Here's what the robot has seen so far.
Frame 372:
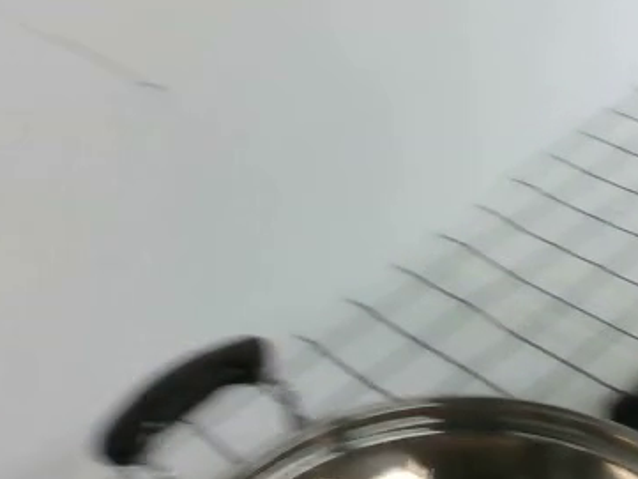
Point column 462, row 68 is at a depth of 71.2 cm.
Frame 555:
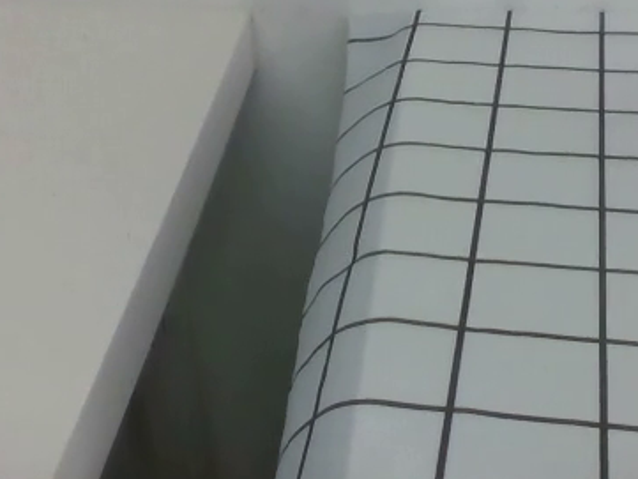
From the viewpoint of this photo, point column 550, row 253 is 40.9 cm away.
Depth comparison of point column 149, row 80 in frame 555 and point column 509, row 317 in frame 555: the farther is point column 149, row 80 in frame 555.
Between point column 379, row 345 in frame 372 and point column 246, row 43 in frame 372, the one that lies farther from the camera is point column 379, row 345 in frame 372.
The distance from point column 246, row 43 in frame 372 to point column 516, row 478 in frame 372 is 27.5 cm.
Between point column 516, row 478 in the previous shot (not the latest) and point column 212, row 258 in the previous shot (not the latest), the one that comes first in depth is point column 516, row 478 in the previous shot (not the latest).
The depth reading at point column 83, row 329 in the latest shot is 38.9 cm.
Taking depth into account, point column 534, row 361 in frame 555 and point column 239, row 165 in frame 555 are 31.7 cm apart.
